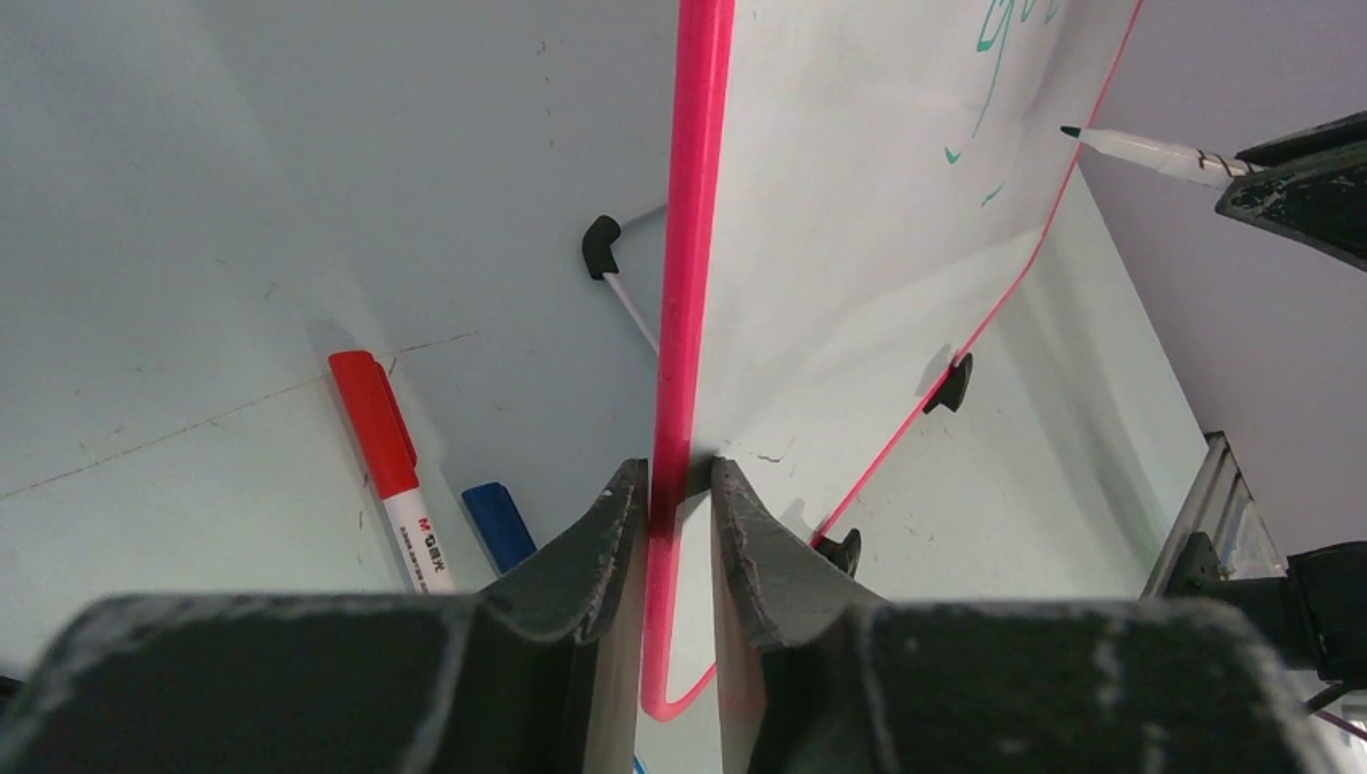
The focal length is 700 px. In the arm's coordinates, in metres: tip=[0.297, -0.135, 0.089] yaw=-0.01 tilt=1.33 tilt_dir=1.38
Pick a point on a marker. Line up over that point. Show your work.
Marker: pixel (363, 382)
Spot straight below the gripper: (518, 537)
Error right in the image ≈ -0.051 m
Error up in the image ≈ 0.038 m
Image right, in the arm's axes = (cos(yaw), sin(yaw)) = (cos(-0.01), sin(-0.01)) = (1.000, -0.010)
Image up, in the arm's axes = (-sin(yaw), cos(yaw)) = (0.010, 1.000)
Move = error right * image right + error up * image up = -0.051 * (1.000, -0.010) + 0.038 * (0.010, 1.000) = (-0.051, 0.039) m
New position = tip + move = (0.297, -0.135) + (-0.051, 0.039) = (0.246, -0.096) m
Length of the move = sqrt((-0.051)^2 + 0.039^2) = 0.064 m
Lined up already (within 0.02 m)? 0.064 >= 0.02, so no
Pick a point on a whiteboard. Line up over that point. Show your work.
Whiteboard: pixel (871, 153)
Spot straight below the gripper: (518, 537)
Error right in the image ≈ 0.019 m
Error up in the image ≈ 0.066 m
Image right, in the arm's axes = (cos(yaw), sin(yaw)) = (cos(-0.01), sin(-0.01)) = (1.000, -0.010)
Image up, in the arm's axes = (-sin(yaw), cos(yaw)) = (0.010, 1.000)
Move = error right * image right + error up * image up = 0.019 * (1.000, -0.010) + 0.066 * (0.010, 1.000) = (0.020, 0.066) m
New position = tip + move = (0.297, -0.135) + (0.020, 0.066) = (0.317, -0.069) m
Length of the move = sqrt(0.020^2 + 0.066^2) = 0.069 m
Lined up already (within 0.02 m)? 0.069 >= 0.02, so no
